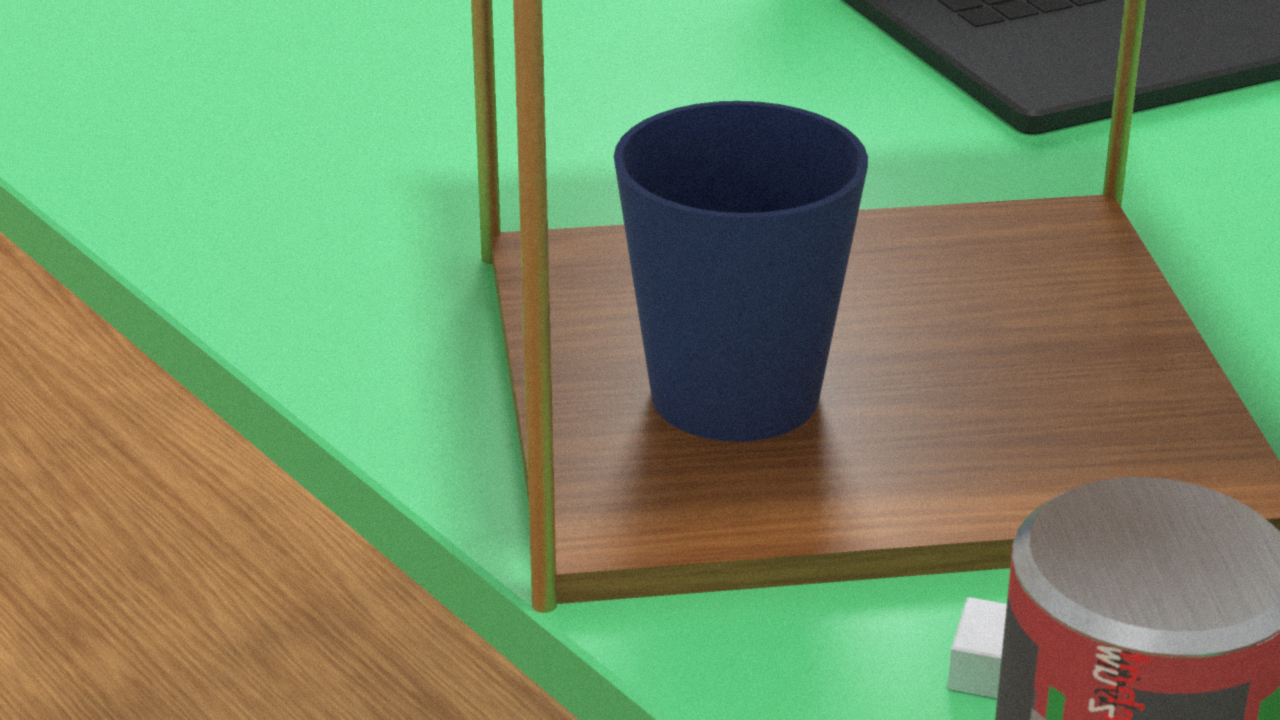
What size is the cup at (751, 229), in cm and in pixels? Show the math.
Actual size: about 11.7 cm
Edges: (731, 101), (784, 433)
Size in pixels = sqrt((784 - 731)^2 + (433 - 101)^2) = 336 px
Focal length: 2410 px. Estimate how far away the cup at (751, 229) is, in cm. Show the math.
Distance from the camera = focal length * actual size / size in pixels = 2410 * 11.7 / 336 = 83.9 cm
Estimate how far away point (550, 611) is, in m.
0.770
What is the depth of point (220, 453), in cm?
221.0
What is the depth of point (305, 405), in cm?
87.3
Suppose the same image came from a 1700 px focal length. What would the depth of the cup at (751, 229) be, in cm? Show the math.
Distance from the camera = focal length * actual size / size in pixels = 1700 * 11.7 / 336 = 59.2 cm
